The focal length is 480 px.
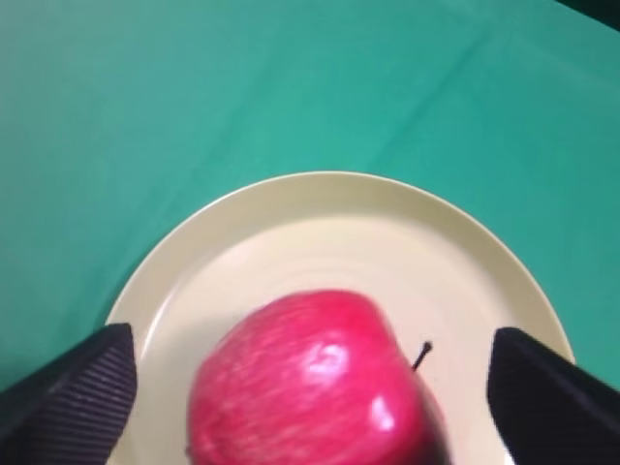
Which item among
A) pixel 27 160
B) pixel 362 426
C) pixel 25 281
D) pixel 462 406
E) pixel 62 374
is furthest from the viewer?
pixel 27 160

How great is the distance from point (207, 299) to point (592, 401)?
155 mm

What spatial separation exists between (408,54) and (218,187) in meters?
0.134

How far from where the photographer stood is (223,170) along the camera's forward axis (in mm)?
243

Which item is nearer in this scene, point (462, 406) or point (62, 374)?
point (62, 374)

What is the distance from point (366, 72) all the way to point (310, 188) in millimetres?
91

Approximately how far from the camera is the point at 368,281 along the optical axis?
0.696 feet

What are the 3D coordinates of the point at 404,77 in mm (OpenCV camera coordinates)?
(53, -82, 268)

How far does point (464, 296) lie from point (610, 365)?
0.065 metres

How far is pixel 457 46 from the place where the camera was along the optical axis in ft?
0.911

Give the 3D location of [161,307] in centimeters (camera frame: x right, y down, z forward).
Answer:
(-6.2, 3.5, 20.2)

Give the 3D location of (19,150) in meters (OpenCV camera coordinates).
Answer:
(-0.149, -0.038, 0.249)

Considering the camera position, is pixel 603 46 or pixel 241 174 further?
pixel 603 46

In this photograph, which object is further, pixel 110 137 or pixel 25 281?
pixel 110 137

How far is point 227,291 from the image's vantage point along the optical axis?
8.26 inches

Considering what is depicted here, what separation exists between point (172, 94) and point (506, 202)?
0.603 ft

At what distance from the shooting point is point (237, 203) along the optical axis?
0.703 feet

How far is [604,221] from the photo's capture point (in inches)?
9.02

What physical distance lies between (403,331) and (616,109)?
17.3 cm

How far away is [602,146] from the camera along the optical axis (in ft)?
0.812

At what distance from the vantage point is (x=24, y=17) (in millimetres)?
292

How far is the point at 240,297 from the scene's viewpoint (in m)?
0.209

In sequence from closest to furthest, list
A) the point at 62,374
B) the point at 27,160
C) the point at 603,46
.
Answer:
the point at 62,374 → the point at 27,160 → the point at 603,46
